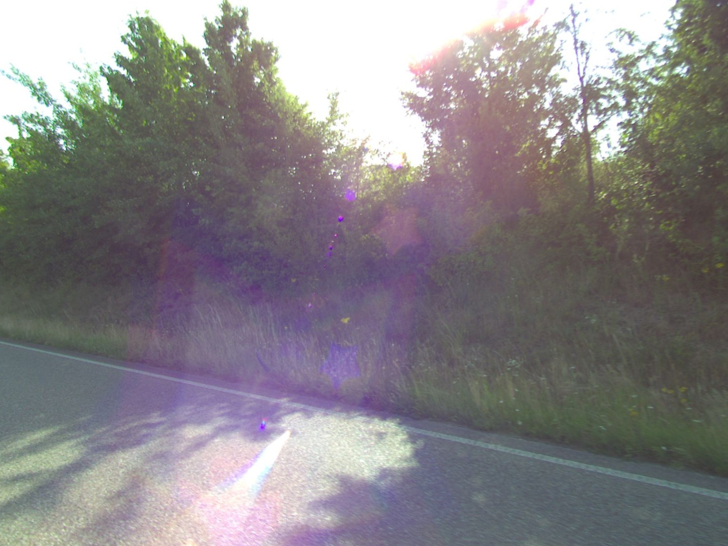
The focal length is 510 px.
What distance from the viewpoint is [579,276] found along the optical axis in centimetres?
914

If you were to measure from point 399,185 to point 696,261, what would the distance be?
22.5 feet

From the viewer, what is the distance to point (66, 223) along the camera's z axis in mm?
17857

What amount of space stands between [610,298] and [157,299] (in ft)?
42.2

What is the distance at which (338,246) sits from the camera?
1365 cm

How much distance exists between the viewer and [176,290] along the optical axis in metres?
15.7

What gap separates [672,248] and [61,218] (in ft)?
59.8

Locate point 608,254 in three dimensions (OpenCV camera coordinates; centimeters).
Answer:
(407, -29, 895)

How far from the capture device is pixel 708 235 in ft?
28.6

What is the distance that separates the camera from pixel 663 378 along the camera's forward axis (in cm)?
690

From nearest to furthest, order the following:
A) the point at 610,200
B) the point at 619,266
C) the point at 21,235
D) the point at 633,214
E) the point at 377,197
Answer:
the point at 619,266, the point at 633,214, the point at 610,200, the point at 377,197, the point at 21,235

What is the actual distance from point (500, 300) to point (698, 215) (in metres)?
3.31

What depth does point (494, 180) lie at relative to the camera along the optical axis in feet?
35.3

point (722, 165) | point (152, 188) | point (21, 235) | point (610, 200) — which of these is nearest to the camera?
point (722, 165)

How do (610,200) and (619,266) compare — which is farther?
(610,200)

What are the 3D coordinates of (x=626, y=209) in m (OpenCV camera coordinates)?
(4.73, -1.12, 9.71)

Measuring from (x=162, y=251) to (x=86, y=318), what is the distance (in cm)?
407

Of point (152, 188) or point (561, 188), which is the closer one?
point (561, 188)

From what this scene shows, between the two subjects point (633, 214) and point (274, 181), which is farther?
point (274, 181)

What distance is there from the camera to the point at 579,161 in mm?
9787

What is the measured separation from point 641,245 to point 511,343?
3.00m

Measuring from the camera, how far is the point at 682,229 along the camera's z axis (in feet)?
27.5

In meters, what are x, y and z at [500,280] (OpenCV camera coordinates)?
(2.58, 0.14, 10.02)
